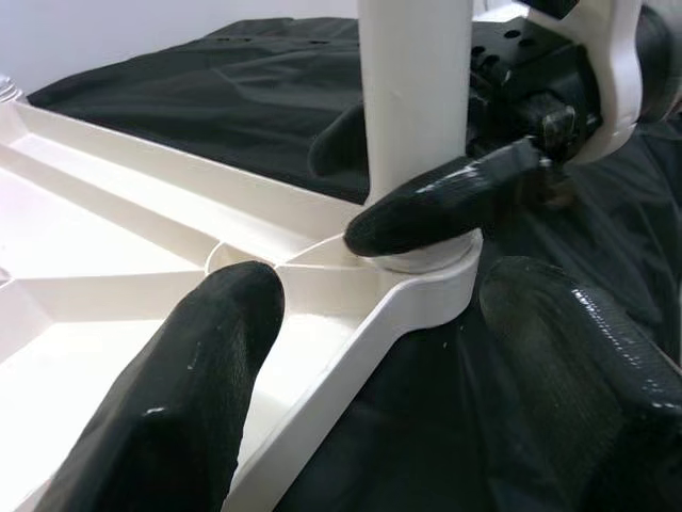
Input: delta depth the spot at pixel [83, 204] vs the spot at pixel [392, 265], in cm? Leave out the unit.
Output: 12.0
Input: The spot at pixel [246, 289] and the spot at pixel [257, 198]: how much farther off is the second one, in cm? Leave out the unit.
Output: 14.9
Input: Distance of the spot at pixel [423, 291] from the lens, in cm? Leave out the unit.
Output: 16.5
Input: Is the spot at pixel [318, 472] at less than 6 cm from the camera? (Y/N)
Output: N
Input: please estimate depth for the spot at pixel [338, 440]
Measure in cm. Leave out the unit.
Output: 15.5
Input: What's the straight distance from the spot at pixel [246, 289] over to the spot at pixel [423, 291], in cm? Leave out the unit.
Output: 9.4
